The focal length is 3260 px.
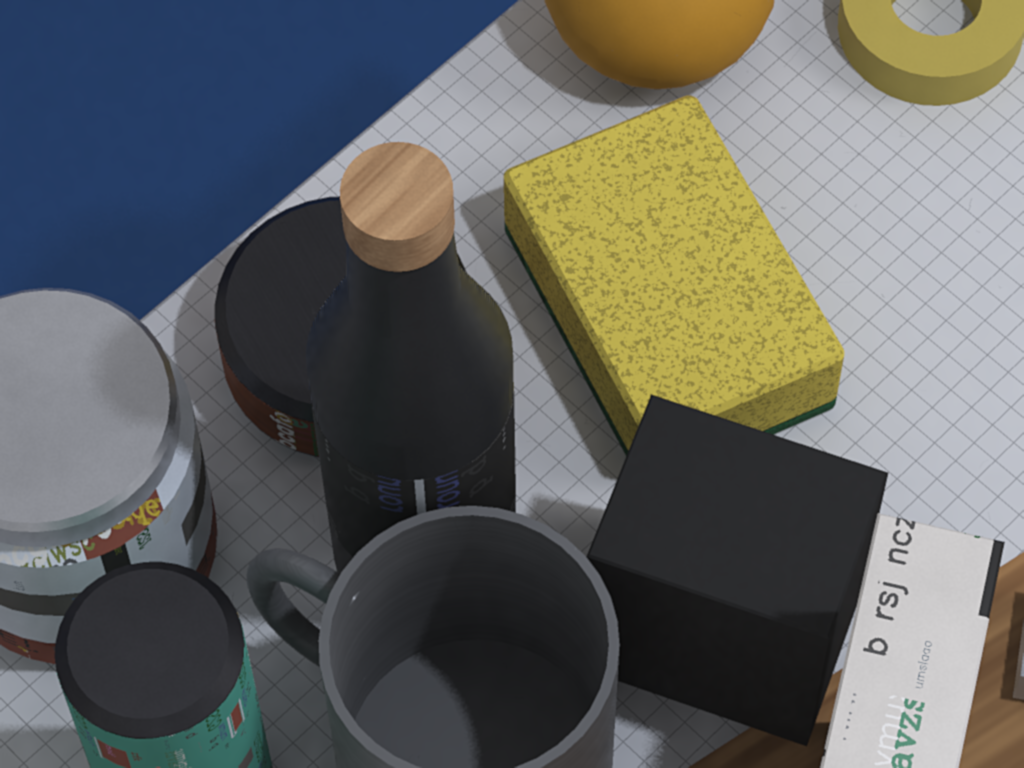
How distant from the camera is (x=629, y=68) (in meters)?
1.104

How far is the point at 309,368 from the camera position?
938 mm

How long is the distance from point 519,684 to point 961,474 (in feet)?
0.539

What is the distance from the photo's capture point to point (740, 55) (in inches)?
43.90

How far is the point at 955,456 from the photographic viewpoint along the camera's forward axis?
3.537 ft

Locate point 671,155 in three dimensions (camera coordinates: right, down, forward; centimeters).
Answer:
(5.3, -7.6, 108.6)

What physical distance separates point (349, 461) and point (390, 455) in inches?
0.83

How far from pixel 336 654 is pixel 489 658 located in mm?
89

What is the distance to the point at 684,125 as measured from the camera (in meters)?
1.092

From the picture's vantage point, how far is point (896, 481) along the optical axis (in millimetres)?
1074

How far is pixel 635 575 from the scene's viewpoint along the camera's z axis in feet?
3.158

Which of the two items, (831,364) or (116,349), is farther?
(831,364)

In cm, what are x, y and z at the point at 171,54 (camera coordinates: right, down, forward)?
(-21.1, -20.4, 201.5)

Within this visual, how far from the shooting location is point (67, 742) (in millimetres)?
1036

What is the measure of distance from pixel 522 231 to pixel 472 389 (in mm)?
175

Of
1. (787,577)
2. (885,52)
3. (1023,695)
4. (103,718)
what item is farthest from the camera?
(885,52)

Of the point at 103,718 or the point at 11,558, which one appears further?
the point at 11,558
